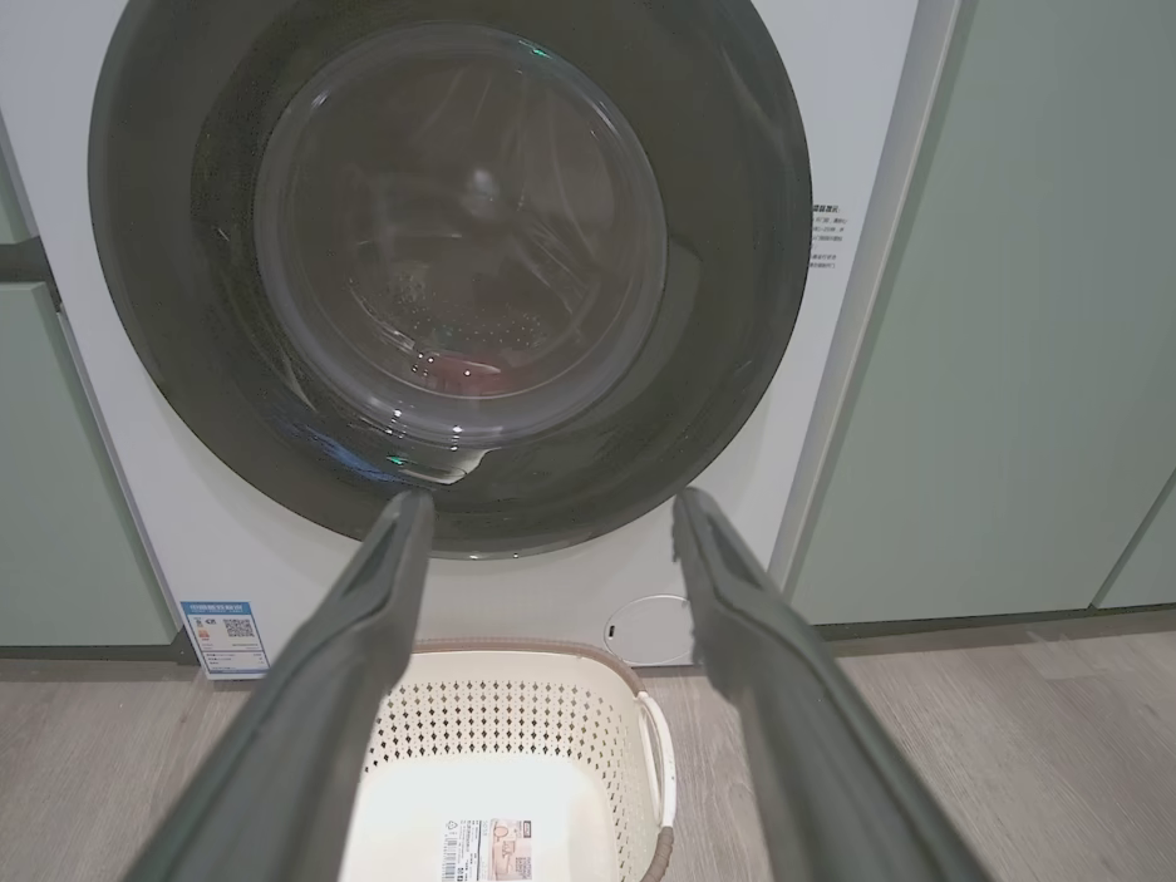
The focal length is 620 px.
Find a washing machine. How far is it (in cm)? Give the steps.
Pixel: (447, 230)
Opposite edges: (72, 338), (831, 338)
Span in pixels = 831 - 72 = 759 px
Physical span ≈ 59.3 cm
Depth = focal length * physical span / span in pixels = 620 * 59.3 / 759 = 48.4 cm
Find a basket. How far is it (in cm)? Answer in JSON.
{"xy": [518, 750], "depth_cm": 61.6}
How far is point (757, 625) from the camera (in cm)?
7.1
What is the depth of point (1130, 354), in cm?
54.8
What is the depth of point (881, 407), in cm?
54.8
